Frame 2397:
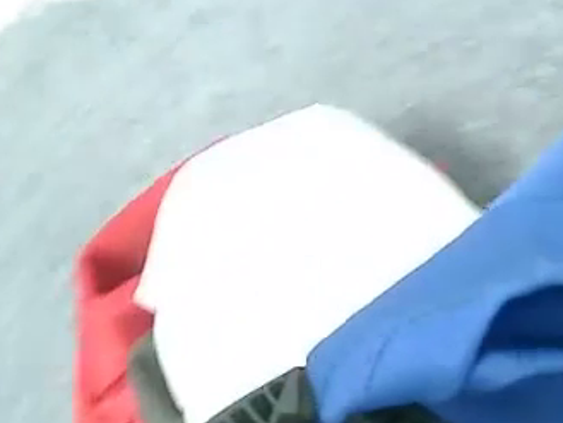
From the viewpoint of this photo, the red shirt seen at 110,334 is 36.1 centimeters away.
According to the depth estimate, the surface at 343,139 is 31.7 centimeters from the camera.
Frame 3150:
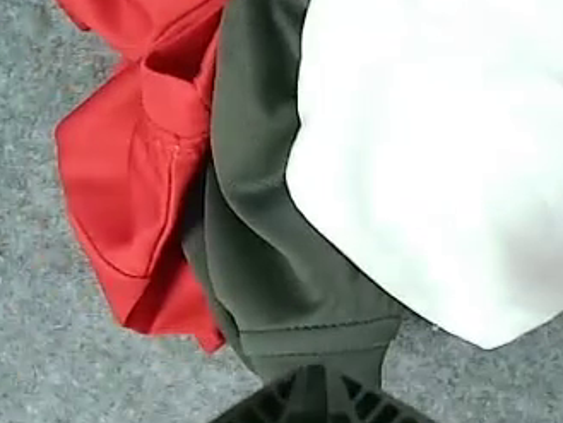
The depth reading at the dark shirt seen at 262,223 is 20.7 centimeters.
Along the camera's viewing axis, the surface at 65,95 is 29.1 centimeters out.
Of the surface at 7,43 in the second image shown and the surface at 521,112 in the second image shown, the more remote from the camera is the surface at 7,43 in the second image shown.
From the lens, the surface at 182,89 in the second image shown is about 21.0 centimeters away.
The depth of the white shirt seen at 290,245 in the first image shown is 29.3 centimeters.
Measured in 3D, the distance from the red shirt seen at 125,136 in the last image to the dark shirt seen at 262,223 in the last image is 6.3 centimeters.
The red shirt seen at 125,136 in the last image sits 24.6 centimeters from the camera.
